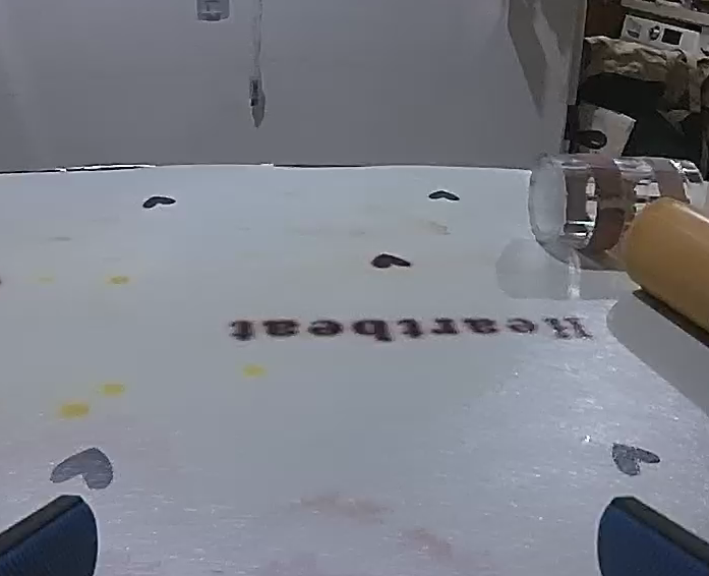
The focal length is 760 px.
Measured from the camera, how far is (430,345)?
414 mm

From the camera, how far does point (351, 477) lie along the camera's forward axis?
1.011ft

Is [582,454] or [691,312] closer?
[582,454]

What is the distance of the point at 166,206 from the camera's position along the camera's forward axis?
2.007ft

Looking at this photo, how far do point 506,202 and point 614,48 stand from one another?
0.861 meters

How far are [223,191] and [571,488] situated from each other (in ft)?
1.424

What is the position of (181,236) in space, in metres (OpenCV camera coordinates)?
(-0.127, -0.038, 0.550)

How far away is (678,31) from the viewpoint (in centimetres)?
262.1

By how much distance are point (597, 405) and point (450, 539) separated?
131 mm

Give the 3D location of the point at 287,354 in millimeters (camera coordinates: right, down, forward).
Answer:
(-36, 35, 400)

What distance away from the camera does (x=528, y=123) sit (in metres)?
1.321

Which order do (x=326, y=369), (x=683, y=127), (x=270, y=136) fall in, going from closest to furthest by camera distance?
(x=326, y=369)
(x=270, y=136)
(x=683, y=127)

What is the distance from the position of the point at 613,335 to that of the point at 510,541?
19.9 cm

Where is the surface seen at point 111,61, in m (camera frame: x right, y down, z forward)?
(-0.409, -0.386, 1.201)

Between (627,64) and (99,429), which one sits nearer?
(99,429)

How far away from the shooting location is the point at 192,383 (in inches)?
14.55

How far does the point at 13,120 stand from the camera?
121.2 cm

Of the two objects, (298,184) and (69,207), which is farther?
(298,184)

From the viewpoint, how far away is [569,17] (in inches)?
49.19

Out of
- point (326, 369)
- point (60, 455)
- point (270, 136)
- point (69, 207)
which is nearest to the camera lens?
point (60, 455)

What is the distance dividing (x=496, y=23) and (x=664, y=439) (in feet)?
3.449

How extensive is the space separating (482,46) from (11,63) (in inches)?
32.03

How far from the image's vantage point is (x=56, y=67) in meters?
1.191
